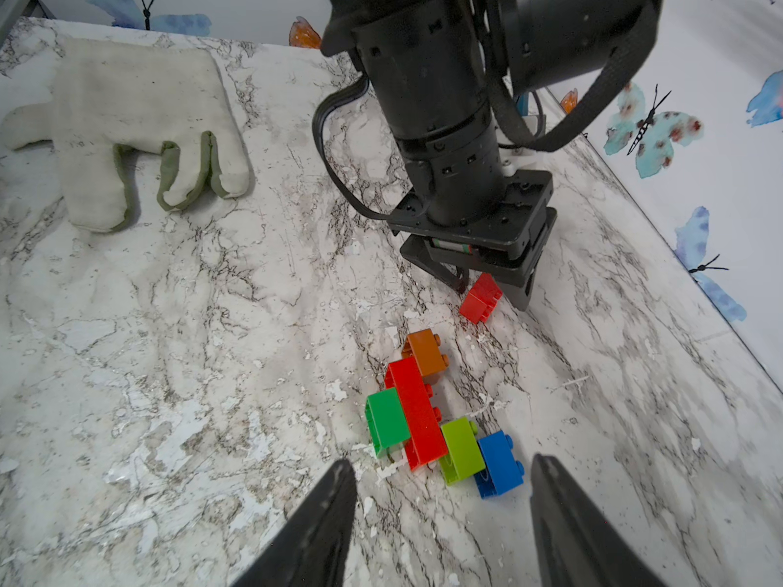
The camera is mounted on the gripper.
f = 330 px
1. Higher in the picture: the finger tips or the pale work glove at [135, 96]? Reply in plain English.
The pale work glove at [135, 96] is higher in the picture.
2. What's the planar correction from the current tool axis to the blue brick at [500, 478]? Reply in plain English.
In the gripper frame, pointing the fingers straight at the blue brick at [500, 478] calls for a shift of 3.9 cm to the right and 10.0 cm down.
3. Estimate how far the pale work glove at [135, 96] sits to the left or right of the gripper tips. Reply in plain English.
From here, 30.4 cm to the left.
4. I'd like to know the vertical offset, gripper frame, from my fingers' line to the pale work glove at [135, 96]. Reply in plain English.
Just 10.4 cm up.
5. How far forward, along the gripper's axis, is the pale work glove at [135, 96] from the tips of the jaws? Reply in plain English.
30.9 cm from the fingertips.
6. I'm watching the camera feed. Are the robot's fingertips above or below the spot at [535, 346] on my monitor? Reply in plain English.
In the picture, the robot's fingertips are below the spot at [535, 346].
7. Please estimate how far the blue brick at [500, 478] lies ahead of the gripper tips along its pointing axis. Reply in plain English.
Approx. 7.2 cm.
